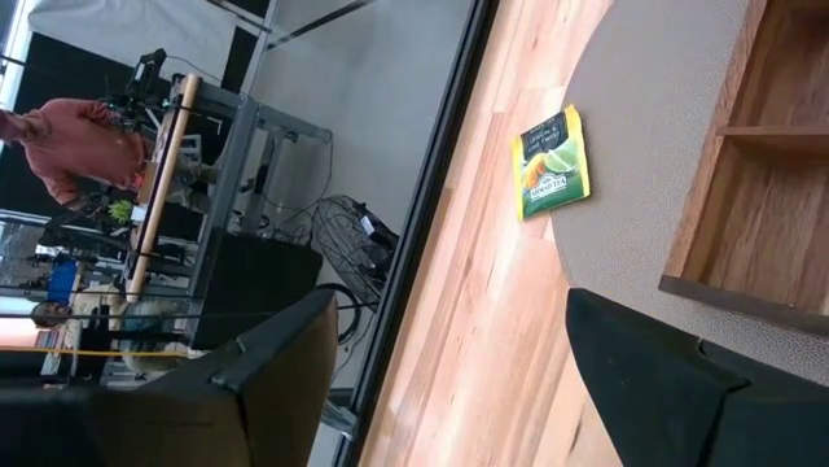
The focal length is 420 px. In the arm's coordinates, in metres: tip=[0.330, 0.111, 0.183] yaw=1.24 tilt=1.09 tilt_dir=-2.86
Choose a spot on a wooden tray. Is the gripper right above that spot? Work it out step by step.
Wooden tray: at (746, 265)
Where the gripper would land: (702, 380)
Error right in the image: about 0.038 m
Error up in the image: about 0.051 m
Image right, in the arm's axes = (cos(yaw), sin(yaw)) = (cos(1.24), sin(1.24)) = (0.325, 0.946)
Image up, in the arm's axes = (-sin(yaw), cos(yaw)) = (-0.946, 0.325)
Move = error right * image right + error up * image up = 0.038 * (0.325, 0.946) + 0.051 * (-0.946, 0.325) = (-0.036, 0.053) m
New position = tip + move = (0.330, 0.111) + (-0.036, 0.053) = (0.294, 0.164) m
Distance to move = sqrt((-0.036)^2 + 0.053^2) = 0.064 m
Lined up (within 0.02 m)? 0.064 >= 0.02, so no
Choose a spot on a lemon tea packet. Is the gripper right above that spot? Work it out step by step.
Lemon tea packet: at (548, 149)
Where the gripper would land: (702, 380)
Error right in the image: about -0.054 m
Error up in the image: about 0.176 m
Image right, in the arm's axes = (cos(yaw), sin(yaw)) = (cos(1.24), sin(1.24)) = (0.325, 0.946)
Image up, in the arm's axes = (-sin(yaw), cos(yaw)) = (-0.946, 0.325)
Move = error right * image right + error up * image up = -0.054 * (0.325, 0.946) + 0.176 * (-0.946, 0.325) = (-0.184, 0.006) m
New position = tip + move = (0.330, 0.111) + (-0.184, 0.006) = (0.146, 0.117) m
Distance to move = sqrt((-0.184)^2 + 0.006^2) = 0.184 m
Lined up (within 0.02 m)? 0.184 >= 0.02, so no
